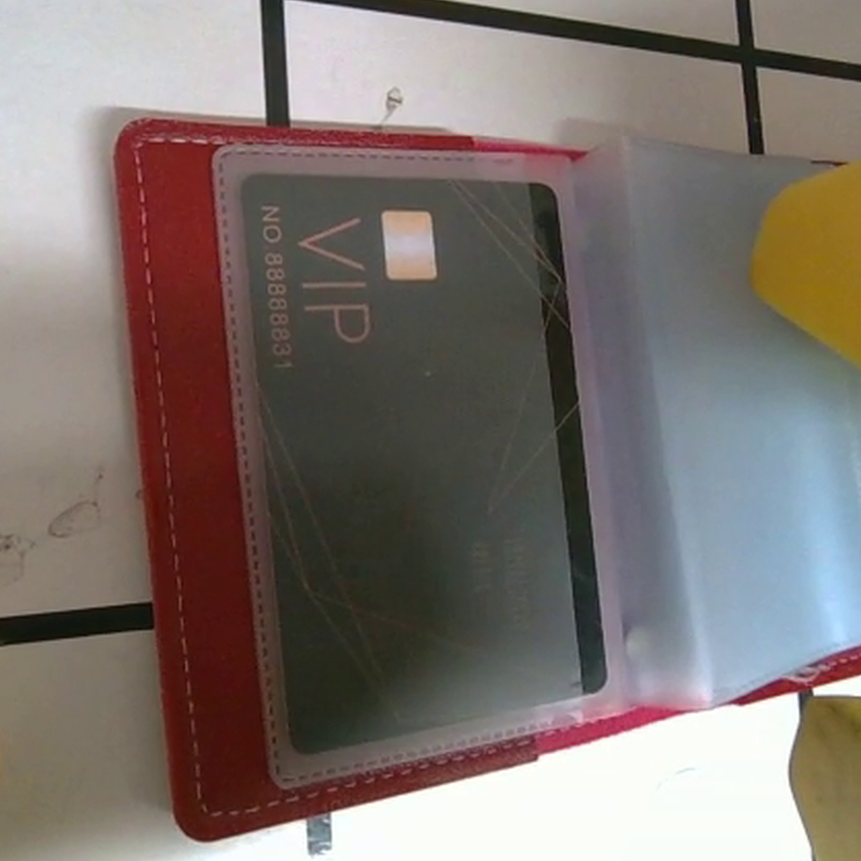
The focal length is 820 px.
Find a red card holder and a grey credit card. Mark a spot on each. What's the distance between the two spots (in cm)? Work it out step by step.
Red card holder: at (227, 794), depth ~ 11.7 cm
Grey credit card: at (433, 596), depth ~ 12.7 cm
Gap in the image plane ~ 4.0 cm
Depth gap = 12.7 - 11.7 = 1.0 cm
Straight-line distance = sqrt(gap in the image plane**2 + depth gap**2) = sqrt(4.0**2 + 1.0**2) = 4.1 cm
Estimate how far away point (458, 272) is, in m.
0.133
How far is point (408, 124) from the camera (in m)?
0.140
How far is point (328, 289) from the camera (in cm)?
12.5
